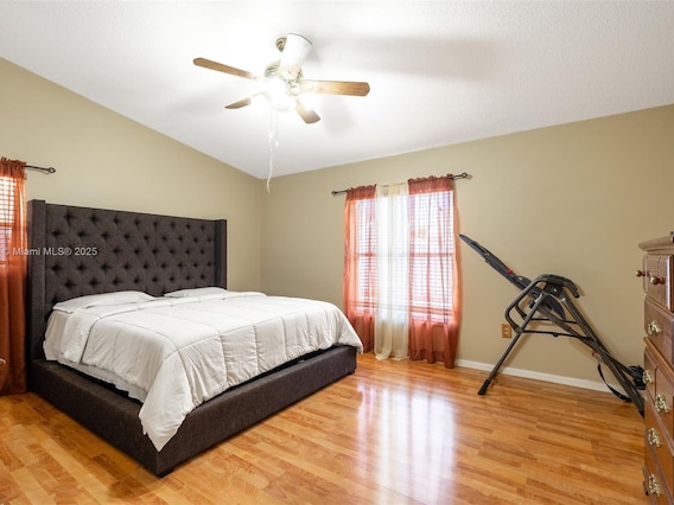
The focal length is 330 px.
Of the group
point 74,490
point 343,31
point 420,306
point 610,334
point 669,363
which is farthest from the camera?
point 420,306

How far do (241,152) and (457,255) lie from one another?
252 cm

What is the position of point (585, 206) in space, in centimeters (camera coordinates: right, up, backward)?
(192, 35, -261)

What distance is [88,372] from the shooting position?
1.95m

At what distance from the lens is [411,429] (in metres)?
2.00

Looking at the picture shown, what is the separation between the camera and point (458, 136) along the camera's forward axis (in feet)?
9.81

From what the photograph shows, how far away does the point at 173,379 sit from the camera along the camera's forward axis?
5.04 feet

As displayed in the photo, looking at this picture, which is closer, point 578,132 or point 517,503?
point 517,503

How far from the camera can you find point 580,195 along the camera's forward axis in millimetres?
2623

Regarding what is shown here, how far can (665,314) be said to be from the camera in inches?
43.4

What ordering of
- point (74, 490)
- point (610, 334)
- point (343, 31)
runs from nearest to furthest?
1. point (74, 490)
2. point (343, 31)
3. point (610, 334)

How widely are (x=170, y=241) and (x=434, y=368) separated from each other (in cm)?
289

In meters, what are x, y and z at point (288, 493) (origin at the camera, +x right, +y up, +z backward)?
(-0.21, -1.06, -1.43)

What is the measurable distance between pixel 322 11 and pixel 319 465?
2.33 metres

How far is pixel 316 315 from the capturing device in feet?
8.48

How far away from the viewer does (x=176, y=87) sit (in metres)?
2.52

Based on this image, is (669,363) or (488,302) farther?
(488,302)

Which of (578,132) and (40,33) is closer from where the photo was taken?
(40,33)

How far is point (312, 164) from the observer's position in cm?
381

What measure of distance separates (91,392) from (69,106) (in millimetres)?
2348

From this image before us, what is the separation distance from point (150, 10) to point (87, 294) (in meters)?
2.17

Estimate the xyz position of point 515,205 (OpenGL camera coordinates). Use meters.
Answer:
(1.52, 0.40, -2.86)

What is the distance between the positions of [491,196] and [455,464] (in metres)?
2.16
